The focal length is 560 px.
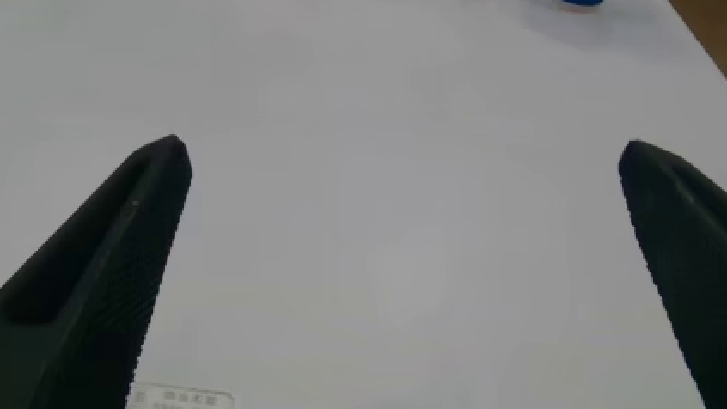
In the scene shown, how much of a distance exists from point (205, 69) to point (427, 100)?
0.149 m

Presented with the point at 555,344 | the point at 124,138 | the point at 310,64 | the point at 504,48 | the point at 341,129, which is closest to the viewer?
the point at 555,344

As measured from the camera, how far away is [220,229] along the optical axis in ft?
0.907

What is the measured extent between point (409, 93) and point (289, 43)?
98mm

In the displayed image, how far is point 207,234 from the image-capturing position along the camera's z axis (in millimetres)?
274

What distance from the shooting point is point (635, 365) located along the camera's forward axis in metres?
0.253

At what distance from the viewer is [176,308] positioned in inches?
9.60

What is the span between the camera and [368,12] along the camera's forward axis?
447mm

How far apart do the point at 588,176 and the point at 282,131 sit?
0.616 ft

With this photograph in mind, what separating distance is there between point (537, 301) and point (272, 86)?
211mm

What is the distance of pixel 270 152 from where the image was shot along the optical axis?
0.320m

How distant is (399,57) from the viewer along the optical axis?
1.329 ft

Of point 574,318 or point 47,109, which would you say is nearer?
point 574,318

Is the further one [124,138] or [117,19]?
[117,19]

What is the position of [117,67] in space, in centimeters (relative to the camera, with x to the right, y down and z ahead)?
(-15.8, -8.8, 35.5)

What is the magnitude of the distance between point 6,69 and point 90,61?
1.91 inches

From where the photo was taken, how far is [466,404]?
0.231 m

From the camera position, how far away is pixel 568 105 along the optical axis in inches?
15.32

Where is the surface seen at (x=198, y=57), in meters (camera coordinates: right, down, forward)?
(-0.112, -0.100, 0.374)

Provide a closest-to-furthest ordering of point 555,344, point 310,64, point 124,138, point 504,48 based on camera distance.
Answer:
point 555,344, point 124,138, point 310,64, point 504,48

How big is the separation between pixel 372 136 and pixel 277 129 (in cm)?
5.7

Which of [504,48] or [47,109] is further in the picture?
[504,48]

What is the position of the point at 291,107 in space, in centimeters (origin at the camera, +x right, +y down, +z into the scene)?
(-4.5, -6.1, 35.0)
